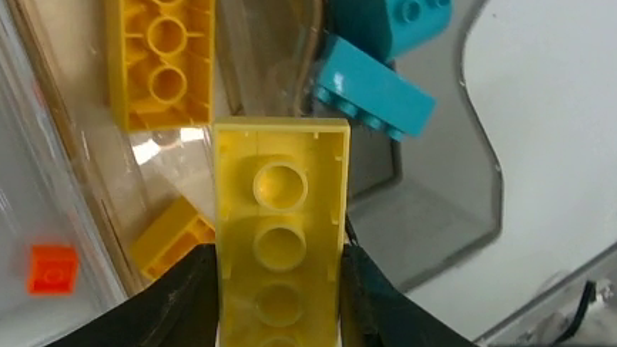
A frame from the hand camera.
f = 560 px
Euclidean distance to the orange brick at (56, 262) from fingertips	10.1 cm
